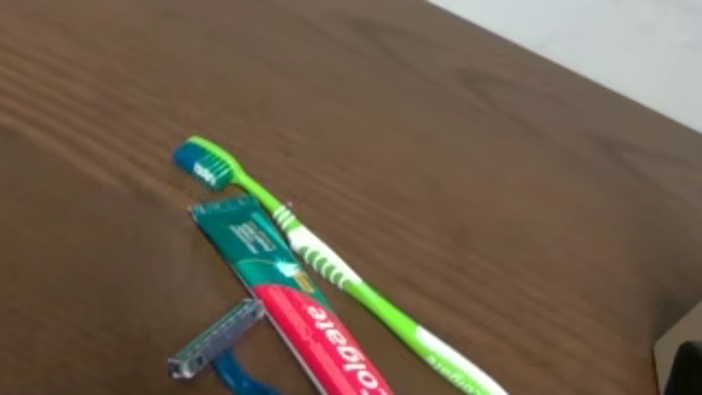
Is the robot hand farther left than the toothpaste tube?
No

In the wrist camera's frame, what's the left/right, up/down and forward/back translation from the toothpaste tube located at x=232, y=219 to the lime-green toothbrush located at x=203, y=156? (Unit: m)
0.017 meters left, then 0.026 meters up, then 0.029 meters forward

